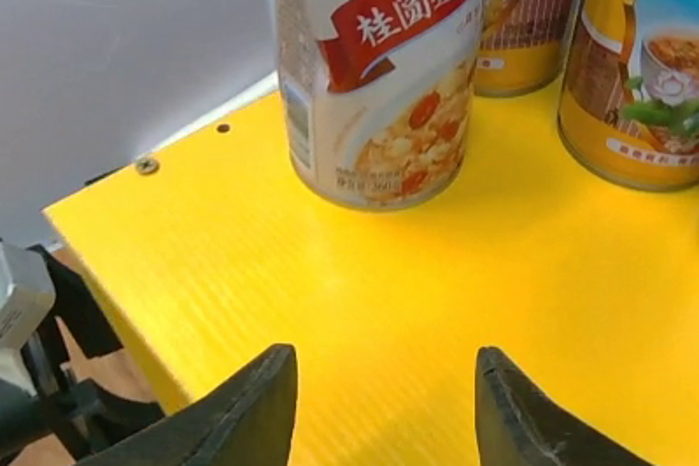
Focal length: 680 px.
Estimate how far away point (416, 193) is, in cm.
23.1
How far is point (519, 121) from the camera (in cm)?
26.5
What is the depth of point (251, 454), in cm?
11.1
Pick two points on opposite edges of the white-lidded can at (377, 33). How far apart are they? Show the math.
Physical size ≈ 5.8 cm
Endpoints: (277, 33), (479, 33)
Size in the image = 479 - 277 = 202 px
